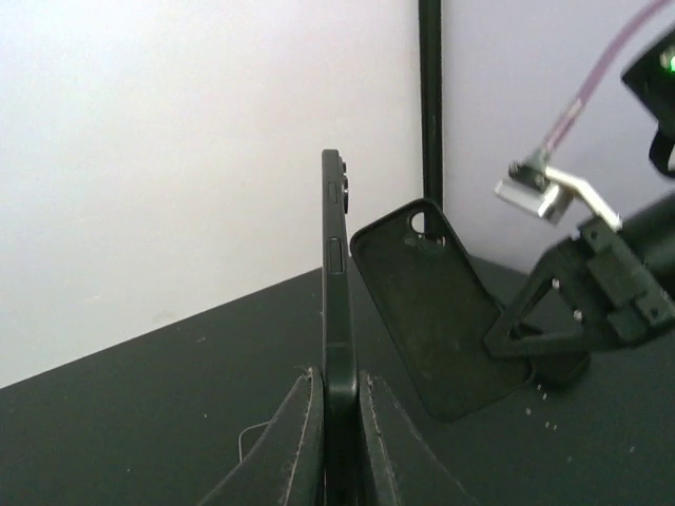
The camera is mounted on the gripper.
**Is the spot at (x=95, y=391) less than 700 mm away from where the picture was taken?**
Yes.

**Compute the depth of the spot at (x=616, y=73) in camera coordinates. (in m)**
0.53

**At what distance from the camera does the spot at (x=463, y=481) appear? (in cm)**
35

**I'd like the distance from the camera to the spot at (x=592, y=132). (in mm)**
575

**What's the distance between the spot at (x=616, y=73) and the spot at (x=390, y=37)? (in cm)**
36

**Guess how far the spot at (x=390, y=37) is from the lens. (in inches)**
28

